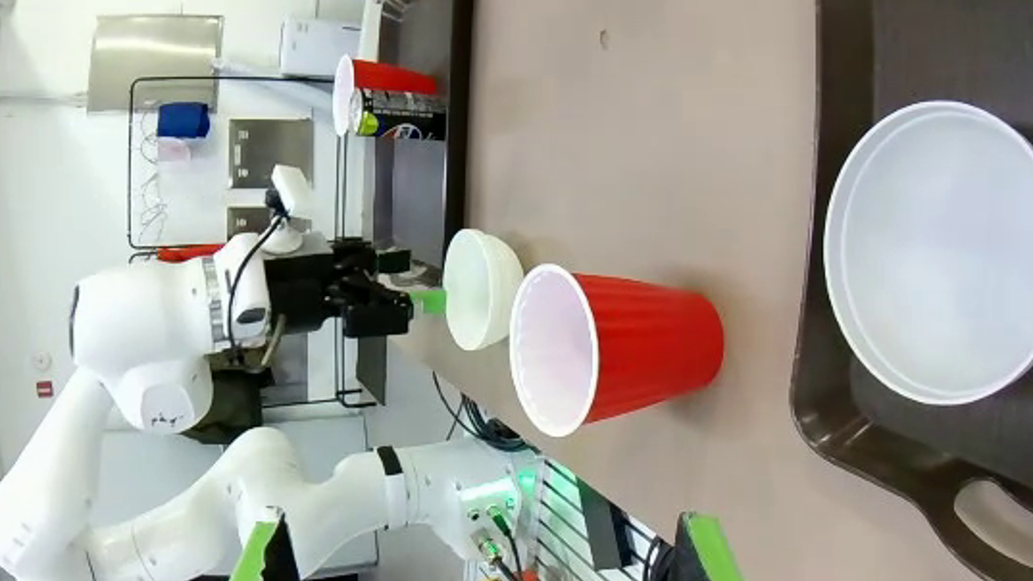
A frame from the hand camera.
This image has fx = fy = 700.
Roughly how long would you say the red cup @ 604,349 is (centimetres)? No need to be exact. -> 13 cm
